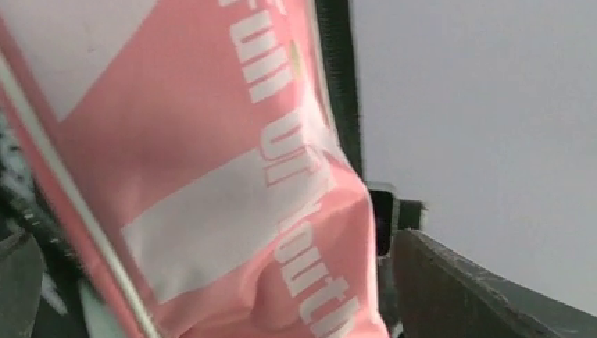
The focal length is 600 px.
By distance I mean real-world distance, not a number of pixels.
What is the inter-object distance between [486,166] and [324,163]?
707 mm

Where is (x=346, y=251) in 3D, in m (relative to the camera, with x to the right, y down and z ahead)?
(0.013, 0.023, 0.174)

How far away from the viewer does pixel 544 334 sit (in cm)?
8.8

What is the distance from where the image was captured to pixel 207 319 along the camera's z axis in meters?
0.160

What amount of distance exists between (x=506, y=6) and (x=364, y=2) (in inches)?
7.30

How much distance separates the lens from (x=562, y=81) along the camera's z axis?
828mm

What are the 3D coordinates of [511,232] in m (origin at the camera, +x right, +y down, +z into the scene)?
(0.275, 0.084, 0.819)

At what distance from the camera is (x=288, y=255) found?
0.534 feet

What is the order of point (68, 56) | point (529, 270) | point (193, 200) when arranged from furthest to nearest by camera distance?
point (529, 270) → point (193, 200) → point (68, 56)

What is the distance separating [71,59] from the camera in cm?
12.0

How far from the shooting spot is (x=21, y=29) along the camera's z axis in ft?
0.375

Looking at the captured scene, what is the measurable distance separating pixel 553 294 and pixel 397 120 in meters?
0.300

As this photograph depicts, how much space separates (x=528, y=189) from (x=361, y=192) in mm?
703

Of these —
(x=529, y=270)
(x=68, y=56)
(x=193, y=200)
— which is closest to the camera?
(x=68, y=56)

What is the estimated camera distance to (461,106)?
833mm

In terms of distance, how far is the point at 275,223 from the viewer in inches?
6.14

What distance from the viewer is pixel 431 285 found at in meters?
0.123

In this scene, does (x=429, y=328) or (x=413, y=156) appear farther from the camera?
(x=413, y=156)

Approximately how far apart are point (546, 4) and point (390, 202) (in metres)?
0.587

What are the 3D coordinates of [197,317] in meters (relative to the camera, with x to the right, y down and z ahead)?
(-0.027, 0.040, 0.158)

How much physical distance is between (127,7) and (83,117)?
0.025 metres

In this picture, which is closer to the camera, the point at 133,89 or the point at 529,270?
the point at 133,89

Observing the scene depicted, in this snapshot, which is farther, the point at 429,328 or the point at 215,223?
the point at 215,223
